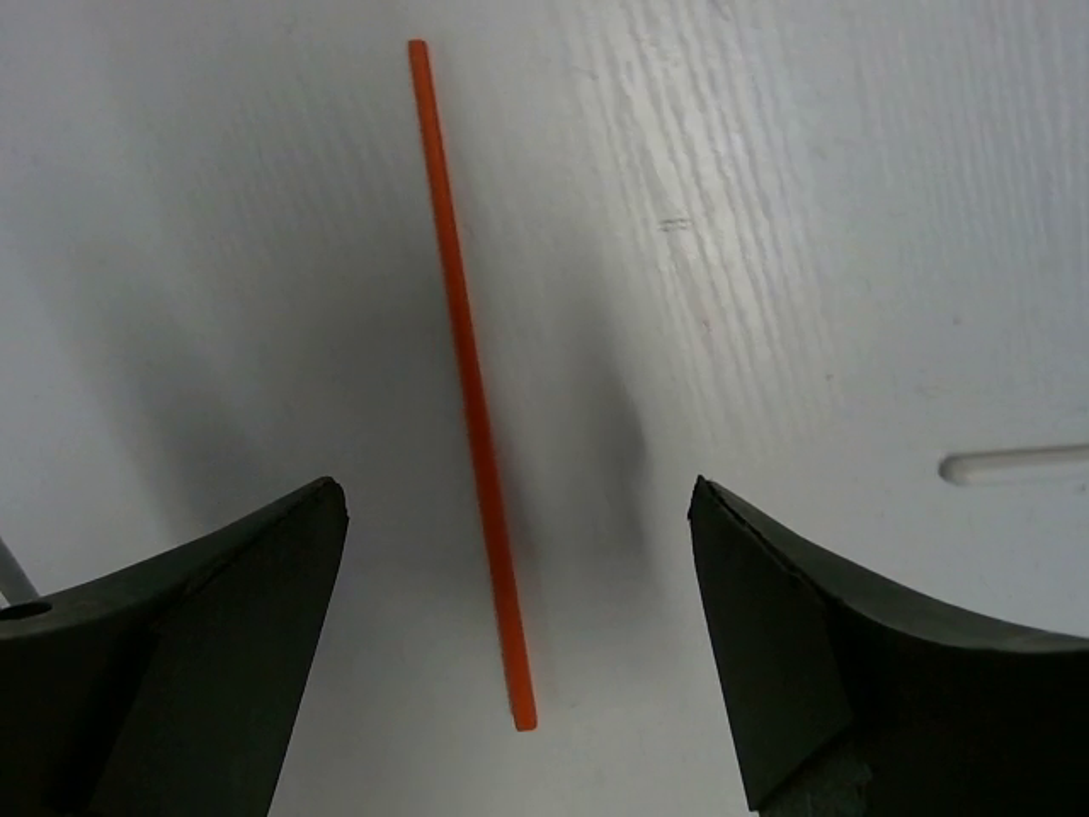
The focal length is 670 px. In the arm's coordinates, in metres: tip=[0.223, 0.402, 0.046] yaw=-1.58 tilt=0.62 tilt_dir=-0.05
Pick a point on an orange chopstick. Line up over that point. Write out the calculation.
Orange chopstick: at (489, 492)
Going straight down, the gripper lands at: (518, 448)
Offset right in the picture ≈ -0.008 m
Offset up in the picture ≈ -0.012 m
Picture right, in the arm's axes = (cos(yaw), sin(yaw)) = (cos(-1.58), sin(-1.58)) = (-0.009, -1.000)
Picture up, in the arm's axes = (-sin(yaw), cos(yaw)) = (1.000, -0.009)
Move = offset right * picture right + offset up * picture up = -0.008 * (-0.009, -1.000) + (-0.012) * (1.000, -0.009) = (-0.012, 0.008) m
New position = tip + move = (0.223, 0.402) + (-0.012, 0.008) = (0.211, 0.410) m
Distance to move = sqrt((-0.012)^2 + 0.008^2) = 0.014 m
Lined up to begin with (within 0.02 m)? 0.014 < 0.02, so yes
